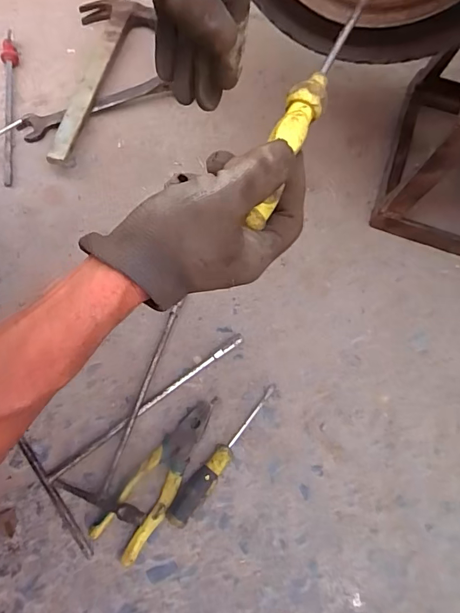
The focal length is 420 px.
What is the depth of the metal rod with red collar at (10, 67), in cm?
62.6
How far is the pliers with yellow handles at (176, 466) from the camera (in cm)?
47.3
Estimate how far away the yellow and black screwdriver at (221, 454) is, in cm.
48.0
